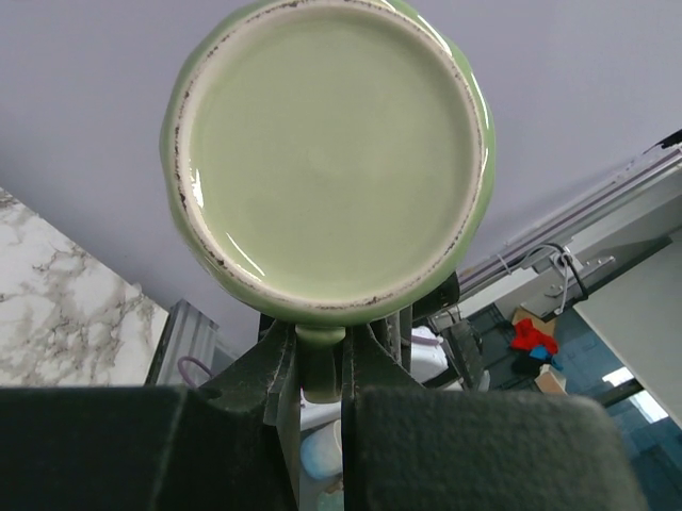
<question>Point (459, 481) — depth? Answer in mm. Number only.</question>
<answer>30</answer>
<question>How far does the camera sit from point (574, 355)? Answer in mm. Number only.</question>
<answer>2759</answer>
<question>What's the front-to-back distance from point (618, 455) to point (174, 345), relative to the camera? Answer in mm. Number only.</question>
<answer>647</answer>
